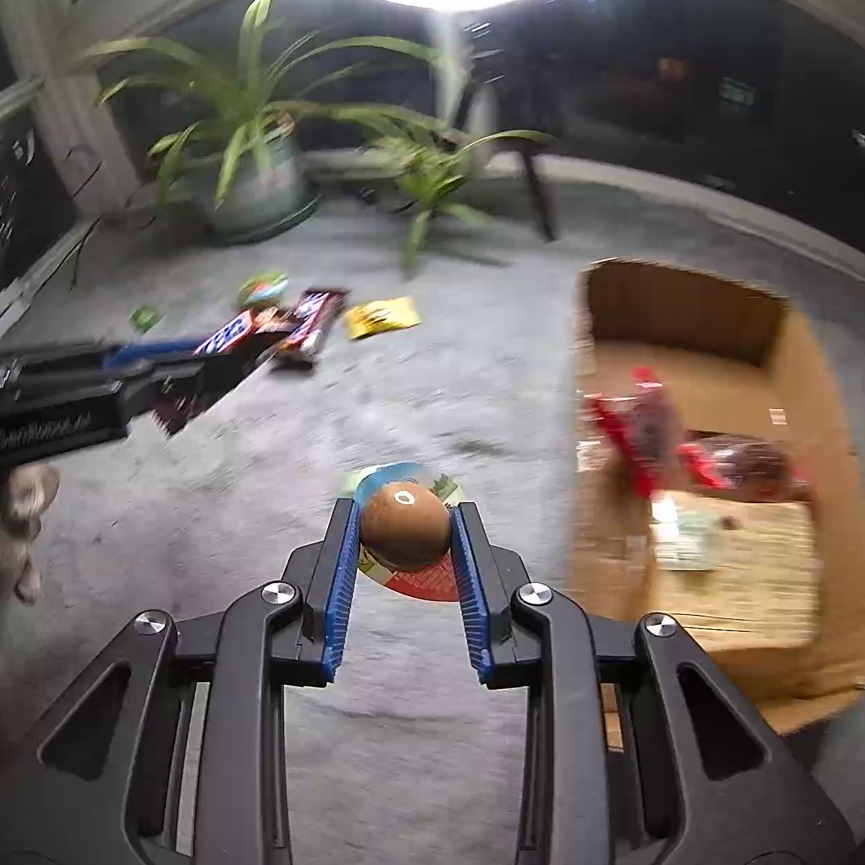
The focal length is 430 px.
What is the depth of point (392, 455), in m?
0.248
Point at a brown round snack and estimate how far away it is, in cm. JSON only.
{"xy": [403, 522], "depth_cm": 11.4}
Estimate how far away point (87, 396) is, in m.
0.103
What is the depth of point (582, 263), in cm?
32.9
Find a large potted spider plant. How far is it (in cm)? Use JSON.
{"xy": [232, 161], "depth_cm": 31.2}
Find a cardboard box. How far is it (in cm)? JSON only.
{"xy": [740, 364], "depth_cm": 23.6}
